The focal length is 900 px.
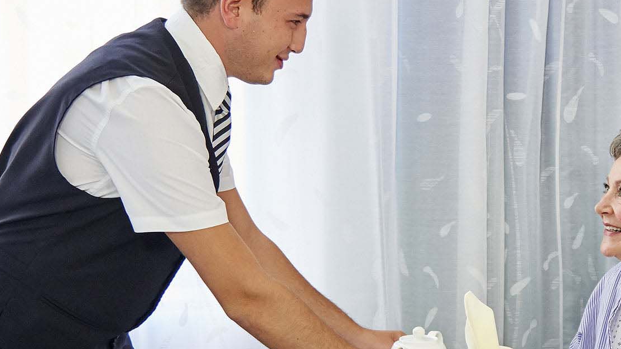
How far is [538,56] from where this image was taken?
6.84ft

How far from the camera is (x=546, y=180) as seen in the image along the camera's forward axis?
2161mm

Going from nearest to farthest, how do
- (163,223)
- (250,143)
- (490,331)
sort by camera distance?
(163,223)
(490,331)
(250,143)

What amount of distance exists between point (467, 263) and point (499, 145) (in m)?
0.29

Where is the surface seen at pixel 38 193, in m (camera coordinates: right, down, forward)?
(-0.38, 0.03, 1.32)

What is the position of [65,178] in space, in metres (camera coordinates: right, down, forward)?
(-0.35, 0.01, 1.31)

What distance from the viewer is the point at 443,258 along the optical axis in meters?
2.02

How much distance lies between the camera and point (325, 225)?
1.98m

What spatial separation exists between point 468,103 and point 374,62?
23cm

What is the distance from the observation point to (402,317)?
6.68ft

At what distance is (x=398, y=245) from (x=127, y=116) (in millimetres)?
937

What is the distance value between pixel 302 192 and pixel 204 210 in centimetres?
72

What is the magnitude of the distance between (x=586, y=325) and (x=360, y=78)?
2.37 feet

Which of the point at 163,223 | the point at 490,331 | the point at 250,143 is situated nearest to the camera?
the point at 163,223

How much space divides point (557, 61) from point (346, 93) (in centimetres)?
54

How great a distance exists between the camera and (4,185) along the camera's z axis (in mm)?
1368

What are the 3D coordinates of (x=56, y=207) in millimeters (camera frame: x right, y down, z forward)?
(-360, 48, 1313)

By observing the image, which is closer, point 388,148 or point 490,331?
point 490,331

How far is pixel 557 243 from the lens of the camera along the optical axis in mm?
2151

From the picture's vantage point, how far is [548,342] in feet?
7.09

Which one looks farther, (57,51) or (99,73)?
(57,51)

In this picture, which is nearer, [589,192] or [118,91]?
[118,91]

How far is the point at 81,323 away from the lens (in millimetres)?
1342
